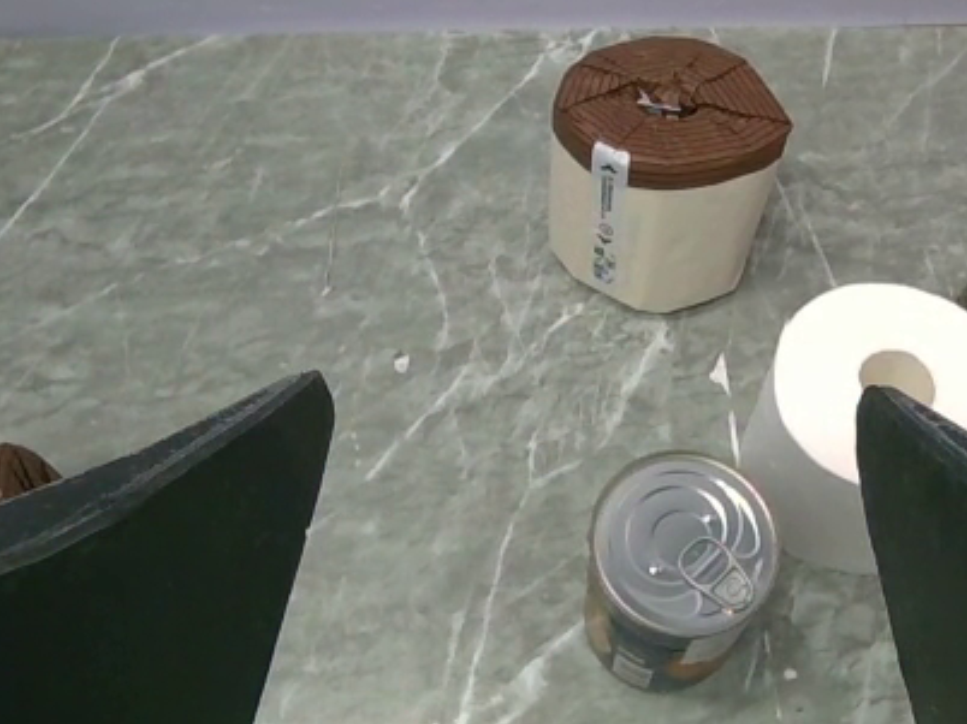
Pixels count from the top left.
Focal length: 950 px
is the small metal can at (681, 537) farther than 7.2 inches from the gripper fingertips, measured straight-line? (yes/no) Answer: Yes.
State which side of the image the brown lid at (696, 119) should be moved toward to align with the gripper. Answer: Left.
To drag the brown lid at (696, 119) across to the small metal can at (681, 537), does it go up or down in the image? Answer: Down.
